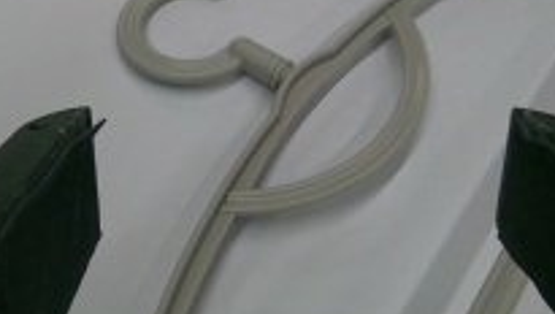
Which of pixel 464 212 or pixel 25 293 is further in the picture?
pixel 464 212

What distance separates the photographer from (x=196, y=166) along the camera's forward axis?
221 mm

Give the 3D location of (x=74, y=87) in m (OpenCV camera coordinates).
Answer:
(-0.084, -0.028, 0.234)

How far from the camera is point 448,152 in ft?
0.759

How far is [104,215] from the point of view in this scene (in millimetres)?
209

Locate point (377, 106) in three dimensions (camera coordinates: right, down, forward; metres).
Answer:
(0.040, -0.021, 0.240)

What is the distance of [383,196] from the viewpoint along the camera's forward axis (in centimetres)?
22.0

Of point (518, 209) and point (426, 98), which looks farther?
point (426, 98)

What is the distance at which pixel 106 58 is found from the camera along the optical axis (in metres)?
0.242

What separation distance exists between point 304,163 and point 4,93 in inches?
4.91

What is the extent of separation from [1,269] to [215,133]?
164mm

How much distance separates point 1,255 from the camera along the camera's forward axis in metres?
0.065

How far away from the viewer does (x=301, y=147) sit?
22.8cm

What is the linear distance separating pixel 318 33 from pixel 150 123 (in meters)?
0.084

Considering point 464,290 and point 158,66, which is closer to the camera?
point 464,290

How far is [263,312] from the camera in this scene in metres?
0.197

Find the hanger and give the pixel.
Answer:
(309, 152)

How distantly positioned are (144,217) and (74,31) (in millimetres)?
95
